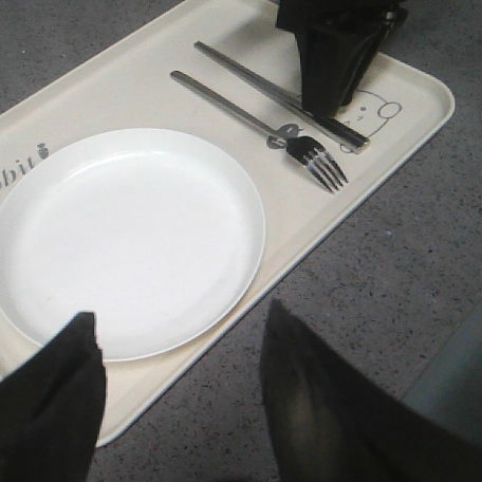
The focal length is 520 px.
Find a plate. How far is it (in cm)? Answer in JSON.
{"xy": [128, 238], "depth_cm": 35.9}
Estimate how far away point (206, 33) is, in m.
0.489
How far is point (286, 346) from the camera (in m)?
0.104
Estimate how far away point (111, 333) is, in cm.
31.9
